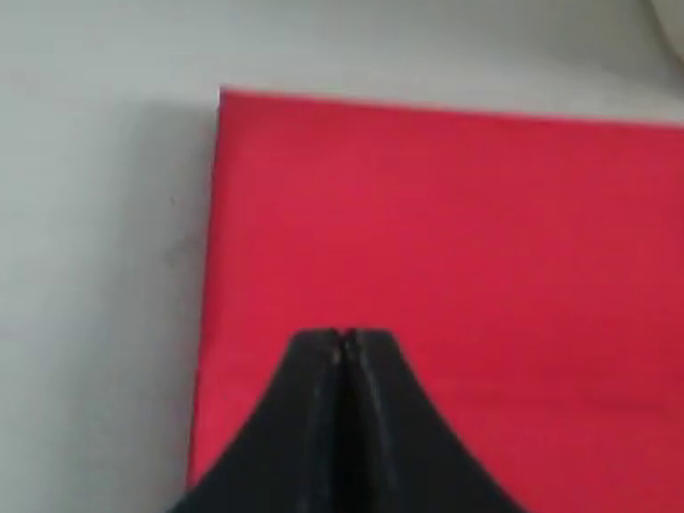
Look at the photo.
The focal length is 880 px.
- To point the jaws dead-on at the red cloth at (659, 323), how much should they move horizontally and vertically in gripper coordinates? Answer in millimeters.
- right 124 mm, down 110 mm
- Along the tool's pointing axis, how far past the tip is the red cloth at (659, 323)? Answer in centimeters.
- 20.2 cm
